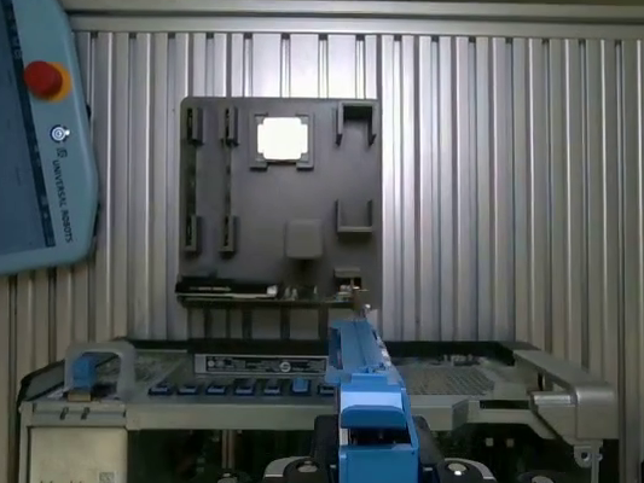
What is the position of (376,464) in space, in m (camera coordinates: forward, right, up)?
(0.104, 0.012, -0.049)

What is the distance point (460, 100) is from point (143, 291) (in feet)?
1.260

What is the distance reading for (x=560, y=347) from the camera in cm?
49.0

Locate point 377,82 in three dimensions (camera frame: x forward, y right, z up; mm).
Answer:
(498, 58, 166)

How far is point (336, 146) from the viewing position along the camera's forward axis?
486 mm

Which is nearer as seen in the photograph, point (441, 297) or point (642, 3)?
point (441, 297)

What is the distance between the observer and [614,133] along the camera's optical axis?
500 mm

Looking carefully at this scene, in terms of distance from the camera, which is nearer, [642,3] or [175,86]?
[175,86]

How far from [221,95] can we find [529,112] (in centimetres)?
32.5

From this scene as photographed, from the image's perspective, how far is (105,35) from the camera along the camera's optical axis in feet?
1.626

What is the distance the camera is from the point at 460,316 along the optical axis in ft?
1.607

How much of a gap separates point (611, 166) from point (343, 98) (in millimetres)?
295

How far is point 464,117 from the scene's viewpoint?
19.56 inches

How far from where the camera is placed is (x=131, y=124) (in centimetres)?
49.6

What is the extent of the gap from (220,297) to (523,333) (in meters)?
0.312

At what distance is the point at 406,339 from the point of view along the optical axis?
0.489 metres

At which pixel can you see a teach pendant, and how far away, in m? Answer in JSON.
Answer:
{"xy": [7, 118], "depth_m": 0.458}
